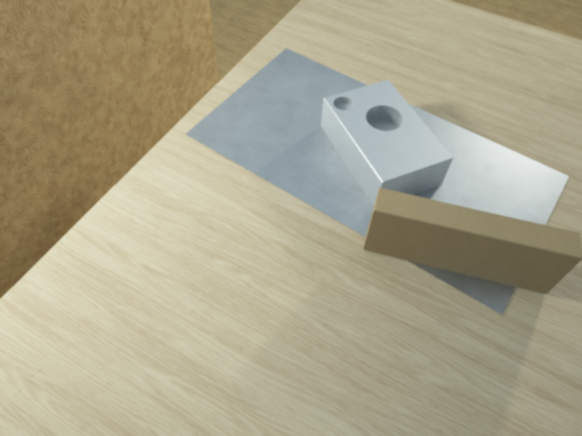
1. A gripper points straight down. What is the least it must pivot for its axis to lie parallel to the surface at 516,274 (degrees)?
approximately 0°
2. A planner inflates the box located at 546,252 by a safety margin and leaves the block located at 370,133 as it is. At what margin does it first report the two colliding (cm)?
approximately 2.7 cm
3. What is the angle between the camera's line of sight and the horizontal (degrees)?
approximately 55°
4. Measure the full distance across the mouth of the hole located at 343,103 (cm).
approximately 2.2 cm
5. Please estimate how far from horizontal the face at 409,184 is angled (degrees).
approximately 90°
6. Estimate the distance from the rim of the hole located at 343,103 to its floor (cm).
approximately 0.9 cm
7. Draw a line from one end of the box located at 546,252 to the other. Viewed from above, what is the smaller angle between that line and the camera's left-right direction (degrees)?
approximately 16°
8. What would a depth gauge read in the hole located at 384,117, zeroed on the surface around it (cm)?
approximately 2.0 cm
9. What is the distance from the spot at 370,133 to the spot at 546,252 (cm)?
approximately 20.4 cm
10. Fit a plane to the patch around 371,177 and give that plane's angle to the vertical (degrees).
approximately 0°
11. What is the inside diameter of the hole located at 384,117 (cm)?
approximately 4.0 cm
